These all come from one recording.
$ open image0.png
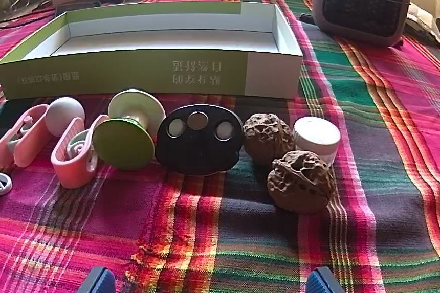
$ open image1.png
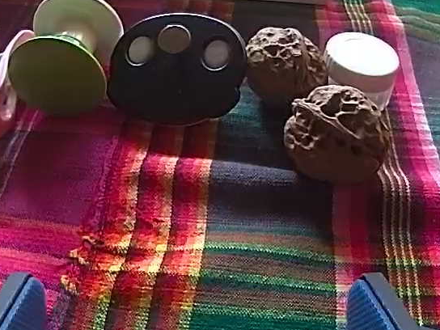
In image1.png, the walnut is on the right.
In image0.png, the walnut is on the right.
